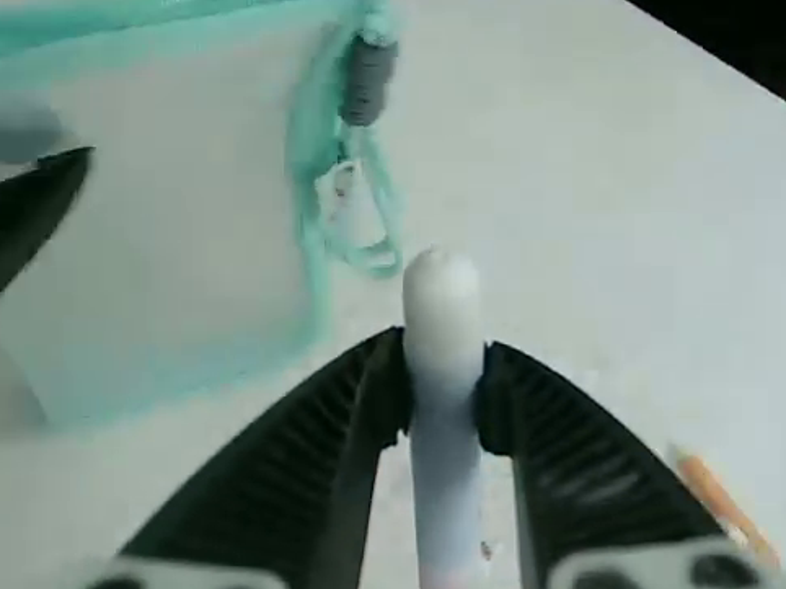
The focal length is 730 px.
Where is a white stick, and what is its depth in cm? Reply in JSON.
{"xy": [441, 302], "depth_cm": 12.2}
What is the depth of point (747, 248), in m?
0.44
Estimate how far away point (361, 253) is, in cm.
37.2
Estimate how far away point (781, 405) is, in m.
0.41
